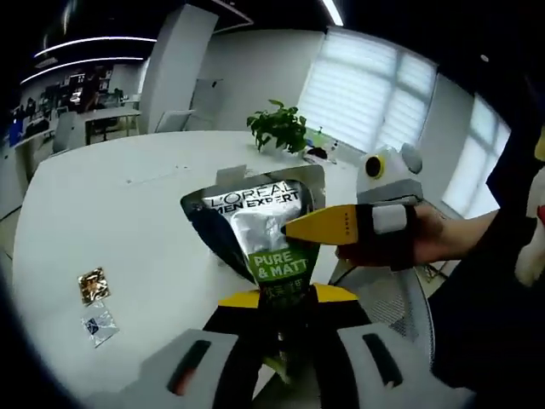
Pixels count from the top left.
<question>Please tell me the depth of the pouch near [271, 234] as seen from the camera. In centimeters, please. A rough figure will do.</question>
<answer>11 centimeters</answer>
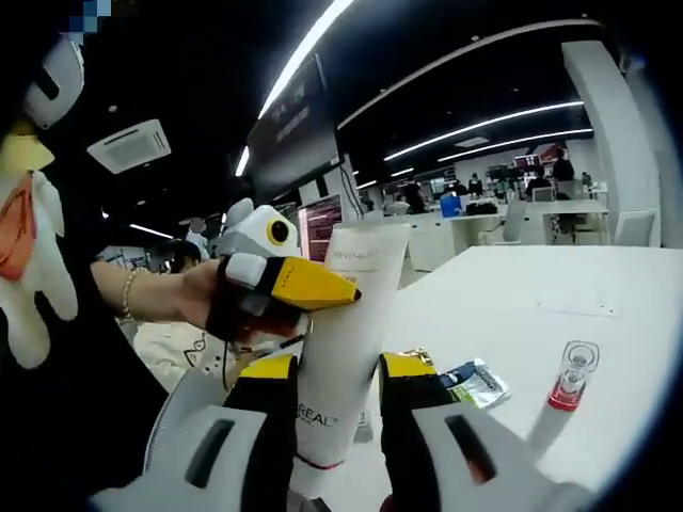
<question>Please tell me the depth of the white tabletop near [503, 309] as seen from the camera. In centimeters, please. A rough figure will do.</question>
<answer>45 centimeters</answer>
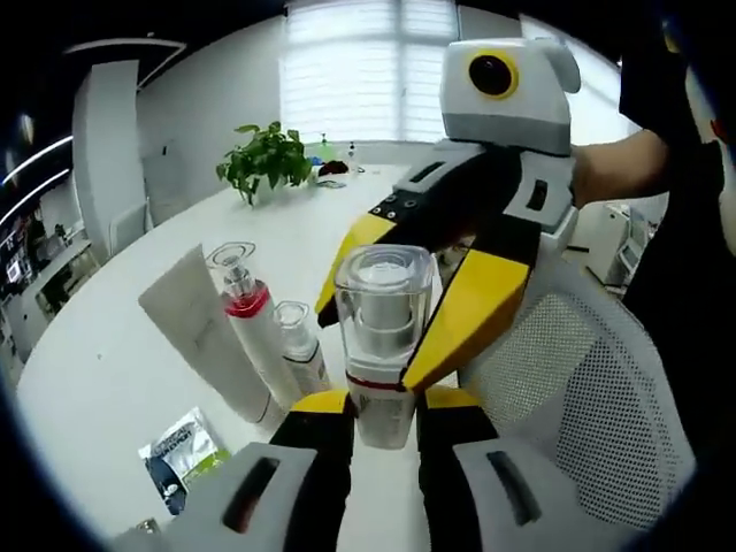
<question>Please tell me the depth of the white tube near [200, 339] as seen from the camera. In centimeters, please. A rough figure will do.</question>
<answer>12 centimeters</answer>
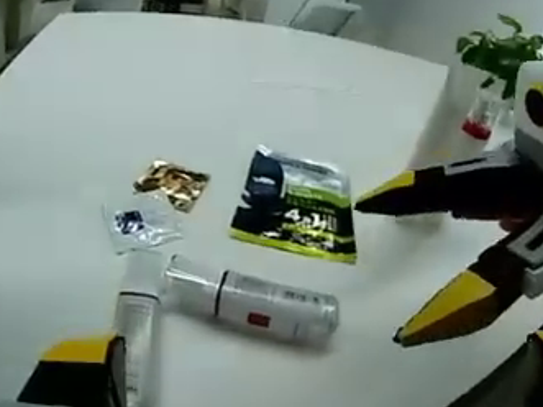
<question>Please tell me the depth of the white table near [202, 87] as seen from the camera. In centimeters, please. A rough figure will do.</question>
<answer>55 centimeters</answer>
